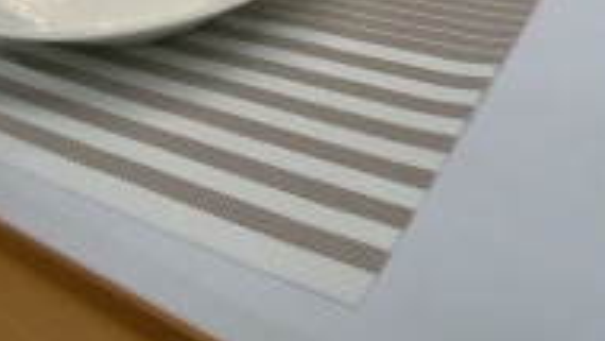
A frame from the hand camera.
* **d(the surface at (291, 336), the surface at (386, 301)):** 1.3 in
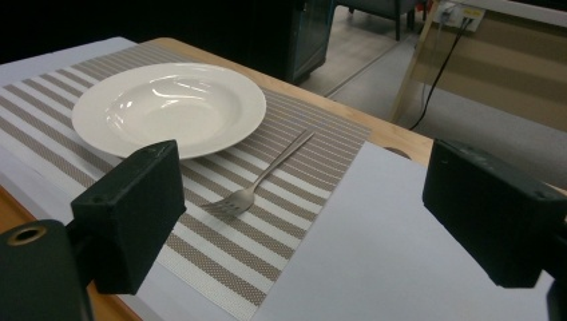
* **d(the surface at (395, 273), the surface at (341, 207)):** 3.0 in
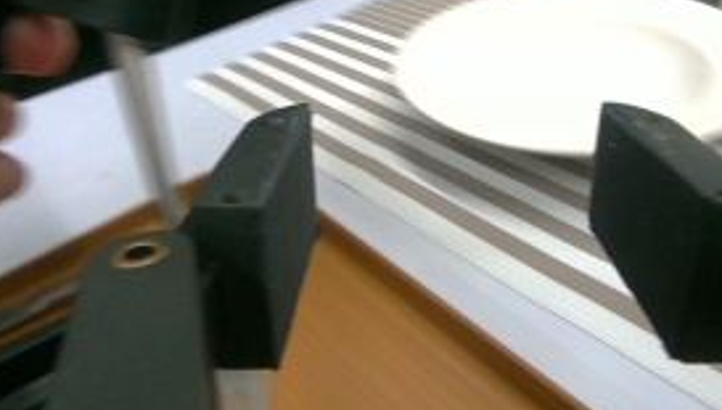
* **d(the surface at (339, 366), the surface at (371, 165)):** 5.2 in
